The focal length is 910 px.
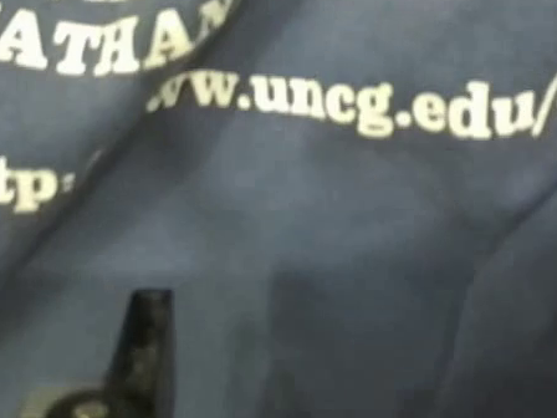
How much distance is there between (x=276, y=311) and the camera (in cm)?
19.0

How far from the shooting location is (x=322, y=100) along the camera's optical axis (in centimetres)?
17.5

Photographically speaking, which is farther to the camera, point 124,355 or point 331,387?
point 331,387

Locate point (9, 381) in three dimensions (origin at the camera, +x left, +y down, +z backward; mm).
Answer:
(61, 39, -205)

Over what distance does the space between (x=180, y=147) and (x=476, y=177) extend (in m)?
0.06

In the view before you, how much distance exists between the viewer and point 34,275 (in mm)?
198

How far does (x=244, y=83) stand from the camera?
0.18 metres

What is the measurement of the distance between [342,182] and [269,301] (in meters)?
0.03

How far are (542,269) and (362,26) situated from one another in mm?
57

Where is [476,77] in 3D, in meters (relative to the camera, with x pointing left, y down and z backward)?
(-0.036, -0.024, -0.168)

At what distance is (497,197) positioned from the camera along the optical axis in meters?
0.17

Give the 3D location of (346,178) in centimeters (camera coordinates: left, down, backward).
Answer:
(-1.3, -0.6, -18.0)

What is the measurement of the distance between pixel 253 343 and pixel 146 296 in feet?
0.16

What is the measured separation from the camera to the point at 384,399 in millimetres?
188

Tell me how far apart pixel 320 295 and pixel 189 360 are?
0.03m

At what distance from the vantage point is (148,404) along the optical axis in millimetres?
125

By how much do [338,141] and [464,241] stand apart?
0.03 m

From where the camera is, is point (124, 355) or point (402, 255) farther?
point (402, 255)

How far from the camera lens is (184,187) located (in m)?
0.19

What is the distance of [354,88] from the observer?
6.82 inches
